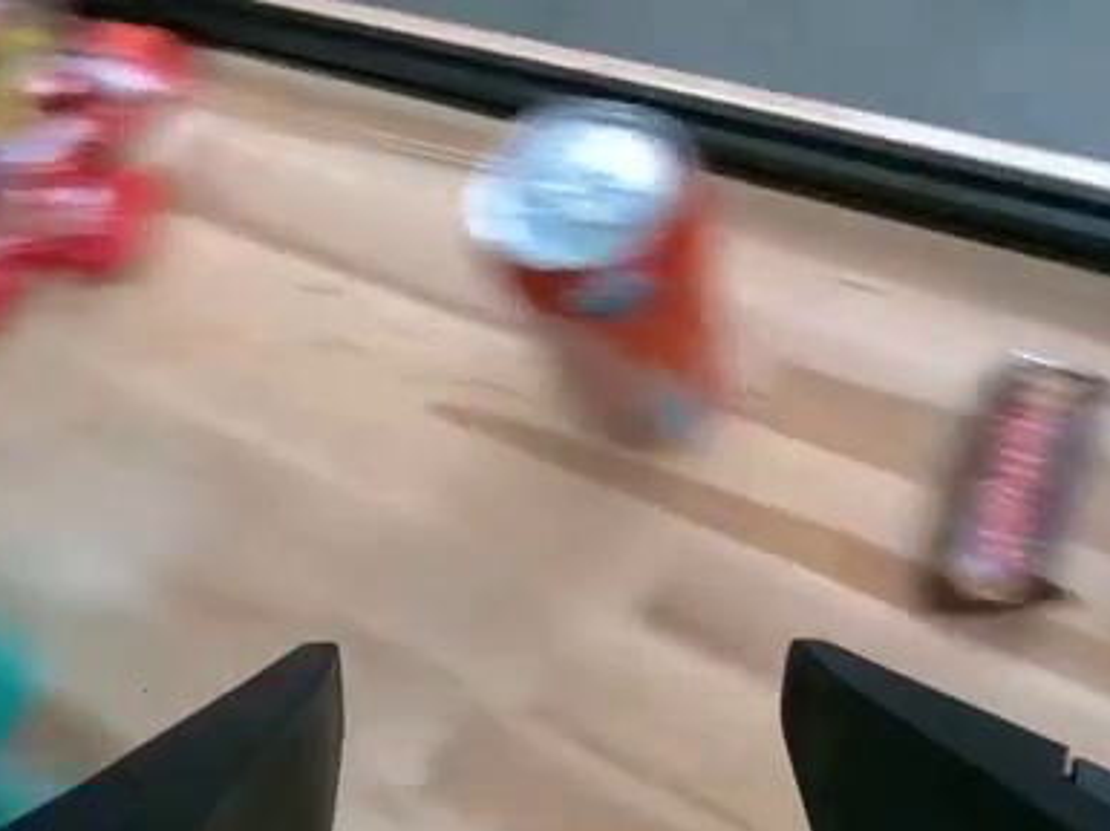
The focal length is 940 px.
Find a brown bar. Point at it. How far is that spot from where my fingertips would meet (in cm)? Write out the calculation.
Where the fingertips would meet: at (578, 677), depth ≈ 10.9 cm
Brown bar: at (1013, 474), depth ≈ 30.4 cm
Forward = object depth - fingertip depth = 30.4 - 10.9 = 19.5 cm
Right of the fingertips ≈ 16.1 cm
Down from the fingertips ≈ -3.3 cm
Distance = √(forward² + right² + down²) = √(19.5² + 16.1² + (-3.3)²) = 25.5 cm
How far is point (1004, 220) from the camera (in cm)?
34.1
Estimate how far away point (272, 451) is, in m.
0.410
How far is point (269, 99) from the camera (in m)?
0.478
